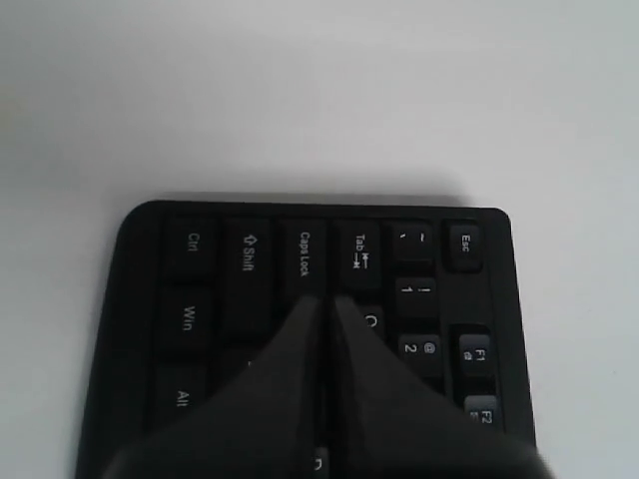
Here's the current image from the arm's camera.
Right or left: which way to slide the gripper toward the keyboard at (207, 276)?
left
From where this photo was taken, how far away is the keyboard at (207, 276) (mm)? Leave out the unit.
161
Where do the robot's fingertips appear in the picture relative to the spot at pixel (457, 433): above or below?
above
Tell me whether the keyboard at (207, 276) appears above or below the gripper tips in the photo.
above
